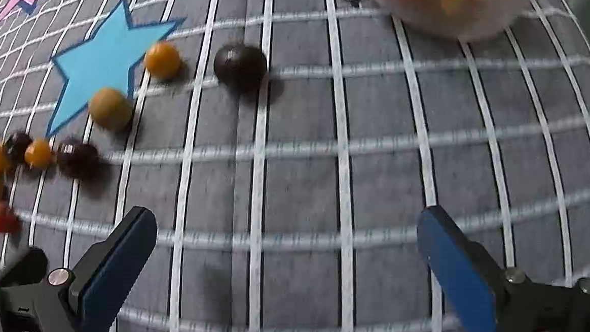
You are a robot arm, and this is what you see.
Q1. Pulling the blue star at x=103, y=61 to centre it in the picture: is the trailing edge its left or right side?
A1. left

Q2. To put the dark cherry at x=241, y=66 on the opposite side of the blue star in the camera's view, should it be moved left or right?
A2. left

